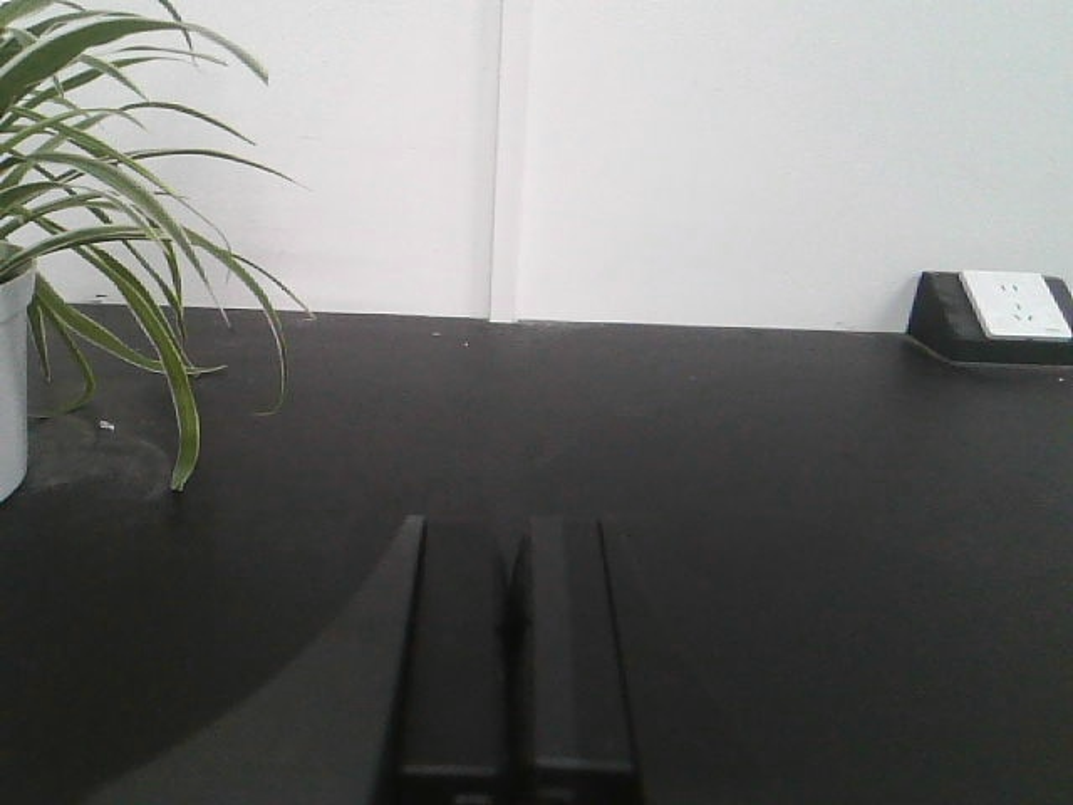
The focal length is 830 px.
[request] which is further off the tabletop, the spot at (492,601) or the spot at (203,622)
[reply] spot at (492,601)
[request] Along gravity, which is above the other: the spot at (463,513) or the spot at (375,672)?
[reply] spot at (375,672)
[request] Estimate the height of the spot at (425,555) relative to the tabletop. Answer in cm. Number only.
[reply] 18.9
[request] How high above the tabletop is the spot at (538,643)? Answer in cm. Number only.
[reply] 19.2
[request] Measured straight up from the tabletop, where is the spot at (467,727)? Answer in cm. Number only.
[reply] 19.0
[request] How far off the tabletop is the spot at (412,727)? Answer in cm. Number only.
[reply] 19.0
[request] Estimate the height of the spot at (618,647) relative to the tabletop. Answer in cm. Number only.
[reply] 19.2
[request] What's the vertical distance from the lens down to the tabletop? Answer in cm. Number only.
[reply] 24.9
